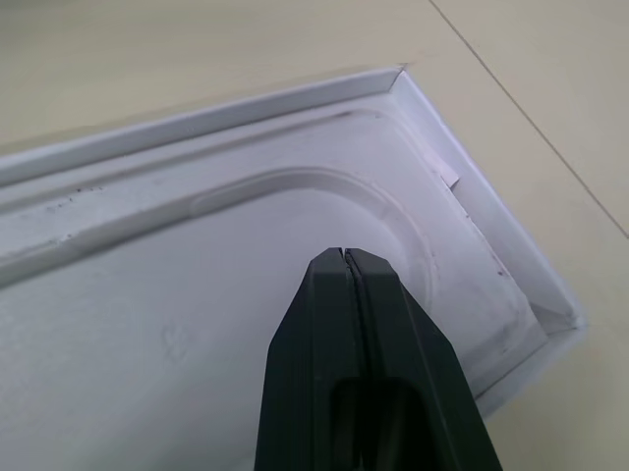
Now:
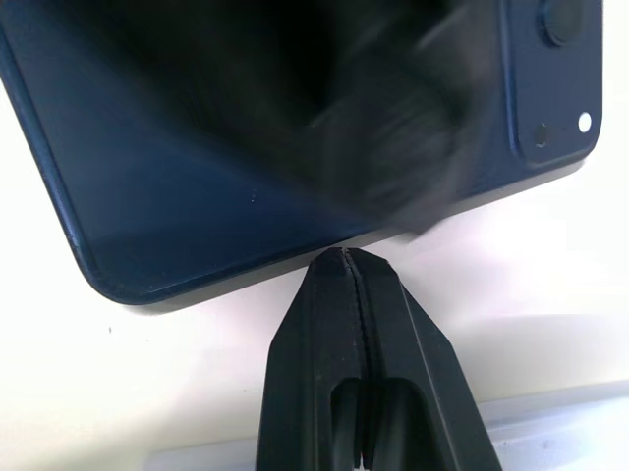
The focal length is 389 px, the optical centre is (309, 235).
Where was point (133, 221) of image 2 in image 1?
out of view
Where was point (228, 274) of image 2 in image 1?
moved
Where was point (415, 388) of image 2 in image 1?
on the gripper
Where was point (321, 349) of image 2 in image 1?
on the gripper
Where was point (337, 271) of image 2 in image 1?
on the gripper
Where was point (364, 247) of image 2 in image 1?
moved
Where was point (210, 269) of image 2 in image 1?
moved
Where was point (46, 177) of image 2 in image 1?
out of view
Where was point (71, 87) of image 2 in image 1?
out of view
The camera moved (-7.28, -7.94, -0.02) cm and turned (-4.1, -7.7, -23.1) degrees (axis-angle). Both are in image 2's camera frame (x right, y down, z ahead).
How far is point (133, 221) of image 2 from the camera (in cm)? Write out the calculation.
Match in image 1: out of view, so can't triangulate
Depth by eye ≈ 8.0 cm
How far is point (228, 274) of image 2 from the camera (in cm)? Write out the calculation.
Match in image 1: it moved, so can't triangulate
Depth by eye ≈ 8.7 cm
